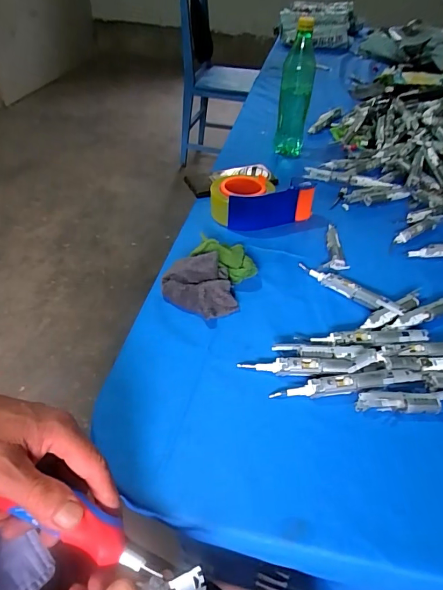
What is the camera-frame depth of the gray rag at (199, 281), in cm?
51.8
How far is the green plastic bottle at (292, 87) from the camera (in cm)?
79.7
